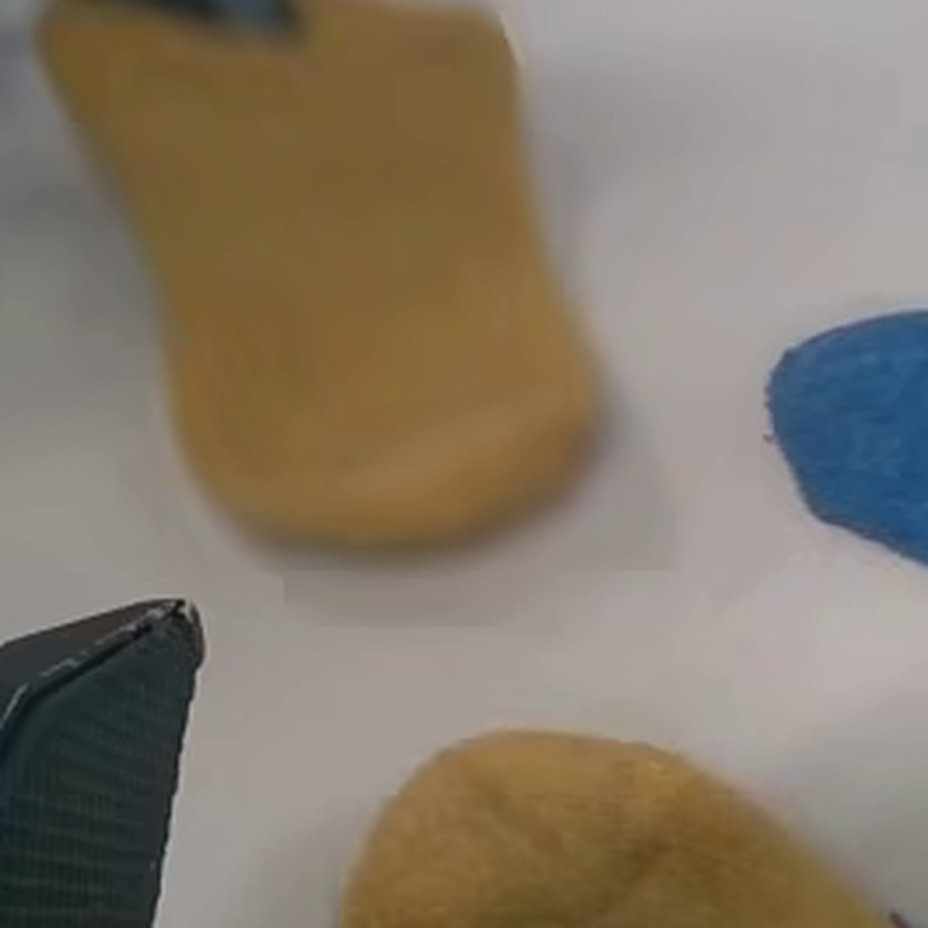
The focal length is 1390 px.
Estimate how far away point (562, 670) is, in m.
0.209
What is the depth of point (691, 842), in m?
0.183
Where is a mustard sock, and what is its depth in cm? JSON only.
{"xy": [379, 372], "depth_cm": 24.1}
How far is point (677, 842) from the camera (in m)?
0.183
